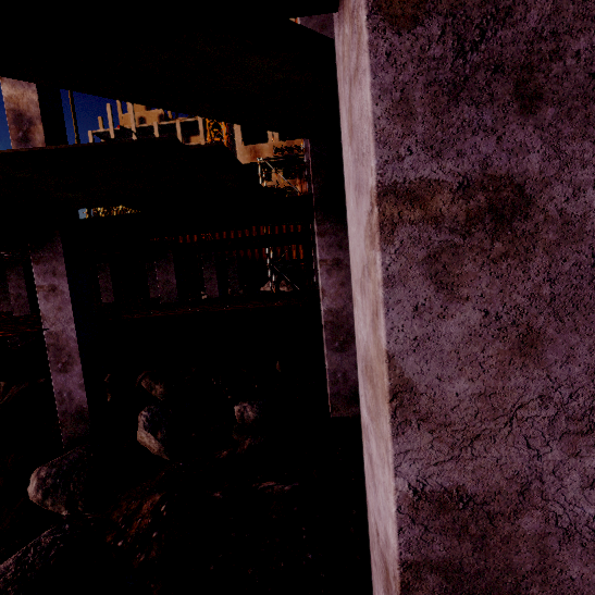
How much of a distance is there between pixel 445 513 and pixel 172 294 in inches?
436

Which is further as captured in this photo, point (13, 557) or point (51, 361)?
point (51, 361)

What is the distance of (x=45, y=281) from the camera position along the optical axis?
19.9ft

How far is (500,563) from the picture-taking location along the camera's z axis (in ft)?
3.16

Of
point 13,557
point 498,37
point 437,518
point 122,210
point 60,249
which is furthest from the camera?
point 122,210

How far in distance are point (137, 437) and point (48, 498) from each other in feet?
5.35

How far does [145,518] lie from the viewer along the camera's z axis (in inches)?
140

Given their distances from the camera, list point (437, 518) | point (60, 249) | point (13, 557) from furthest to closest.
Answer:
point (60, 249) → point (13, 557) → point (437, 518)

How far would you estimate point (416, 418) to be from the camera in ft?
3.09

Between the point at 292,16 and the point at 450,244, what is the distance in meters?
1.04

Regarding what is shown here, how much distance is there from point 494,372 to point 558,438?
0.84 feet

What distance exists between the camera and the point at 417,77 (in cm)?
88

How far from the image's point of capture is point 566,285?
0.91 meters

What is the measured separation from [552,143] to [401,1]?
0.50 meters

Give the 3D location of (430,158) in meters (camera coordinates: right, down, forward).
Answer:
(0.33, -0.34, 0.90)

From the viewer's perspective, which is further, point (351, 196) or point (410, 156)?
point (351, 196)

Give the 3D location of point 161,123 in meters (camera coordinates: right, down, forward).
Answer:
(-24.02, -30.44, 62.30)

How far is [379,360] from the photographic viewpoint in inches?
39.9

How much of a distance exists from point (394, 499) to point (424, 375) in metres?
0.37

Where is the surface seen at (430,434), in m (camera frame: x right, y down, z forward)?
(0.36, 0.38, 0.94)

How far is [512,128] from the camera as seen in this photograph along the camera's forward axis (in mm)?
886

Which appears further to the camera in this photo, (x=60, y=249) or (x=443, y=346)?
(x=60, y=249)

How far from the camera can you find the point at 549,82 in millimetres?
876
